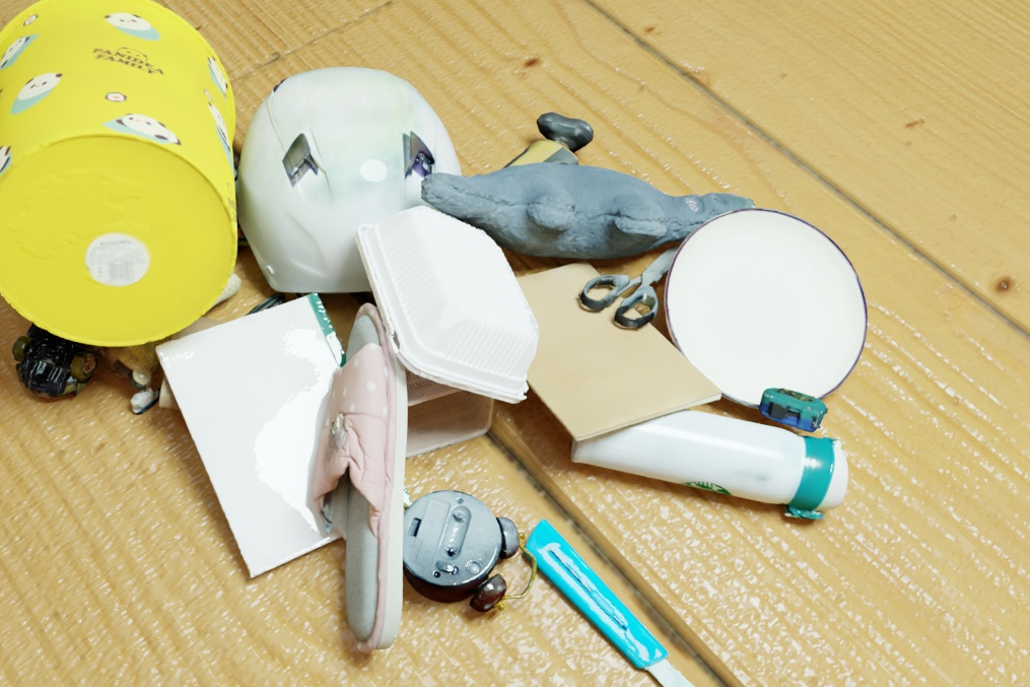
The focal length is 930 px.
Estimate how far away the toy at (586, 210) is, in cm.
88.6
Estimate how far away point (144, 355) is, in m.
0.828
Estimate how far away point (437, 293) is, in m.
0.735
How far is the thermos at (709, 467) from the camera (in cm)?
79.4
